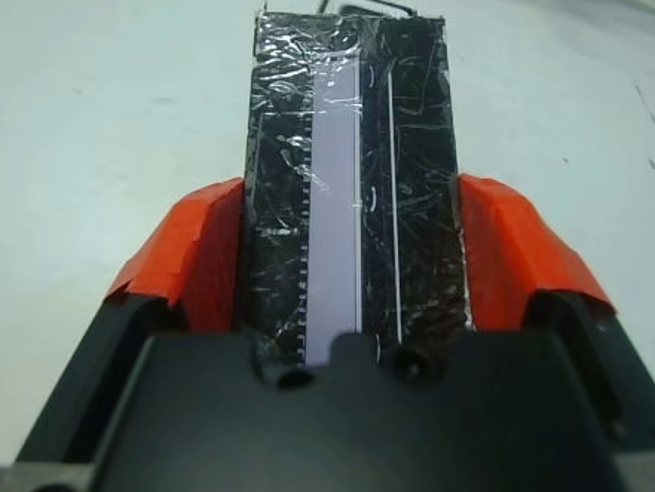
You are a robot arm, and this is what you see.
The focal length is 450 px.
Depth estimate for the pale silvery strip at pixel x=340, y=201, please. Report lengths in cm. 11.9 centimeters
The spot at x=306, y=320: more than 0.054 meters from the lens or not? yes
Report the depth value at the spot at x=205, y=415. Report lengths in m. 0.052 meters
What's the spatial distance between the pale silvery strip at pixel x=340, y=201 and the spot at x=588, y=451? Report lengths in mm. 84 millimeters
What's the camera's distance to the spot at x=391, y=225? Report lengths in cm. 11.6 centimeters
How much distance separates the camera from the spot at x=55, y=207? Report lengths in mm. 153 millimeters
